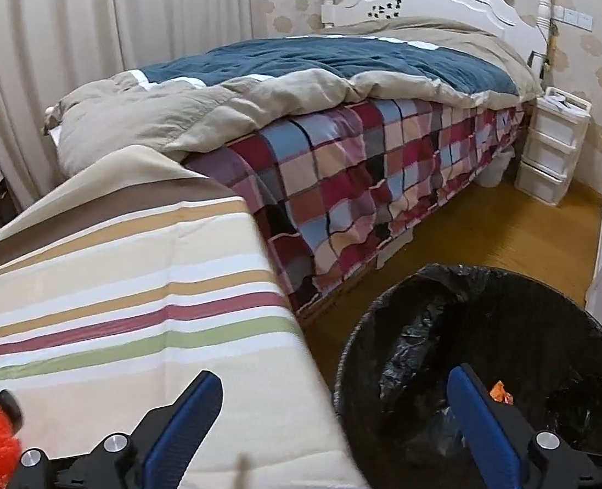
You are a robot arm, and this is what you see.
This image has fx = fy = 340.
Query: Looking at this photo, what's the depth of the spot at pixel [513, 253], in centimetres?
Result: 113.1
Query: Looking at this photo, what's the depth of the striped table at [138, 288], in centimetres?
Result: 20.9
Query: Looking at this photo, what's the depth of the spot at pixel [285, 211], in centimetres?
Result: 52.3
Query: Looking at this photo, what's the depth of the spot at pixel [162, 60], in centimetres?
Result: 172.4
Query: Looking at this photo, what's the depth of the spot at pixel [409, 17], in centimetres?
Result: 155.9
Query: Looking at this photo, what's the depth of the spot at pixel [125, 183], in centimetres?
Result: 29.0
